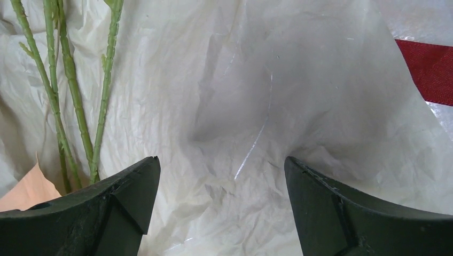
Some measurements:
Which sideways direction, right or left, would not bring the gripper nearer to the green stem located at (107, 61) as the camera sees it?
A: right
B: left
A: right
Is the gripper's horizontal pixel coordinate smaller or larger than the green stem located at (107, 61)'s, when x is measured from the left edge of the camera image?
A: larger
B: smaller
A: larger
